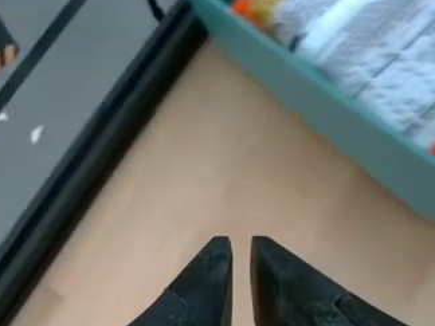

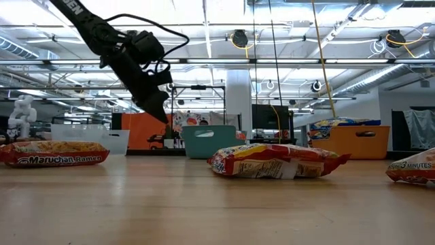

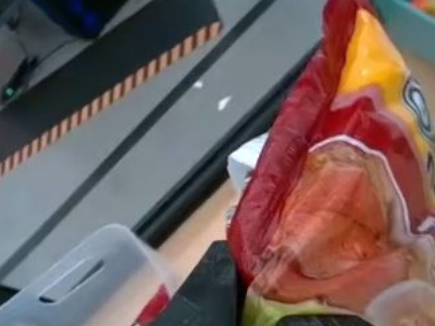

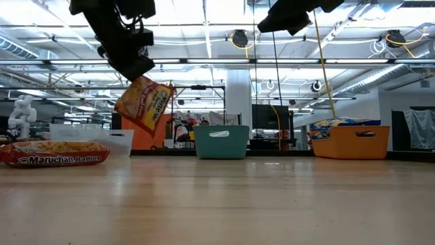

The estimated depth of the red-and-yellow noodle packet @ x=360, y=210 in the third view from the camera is 3.4 inches.
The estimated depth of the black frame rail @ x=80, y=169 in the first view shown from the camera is 8.7 inches.
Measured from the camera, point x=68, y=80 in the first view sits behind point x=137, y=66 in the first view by 45.2 inches.
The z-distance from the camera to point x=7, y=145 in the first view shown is 52.4 inches.
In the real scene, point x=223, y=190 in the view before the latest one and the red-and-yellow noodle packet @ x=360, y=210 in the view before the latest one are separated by 10.2 inches, point to point.
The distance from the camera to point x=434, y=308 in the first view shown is 6.8 inches.
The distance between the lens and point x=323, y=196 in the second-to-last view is 3.4 inches.
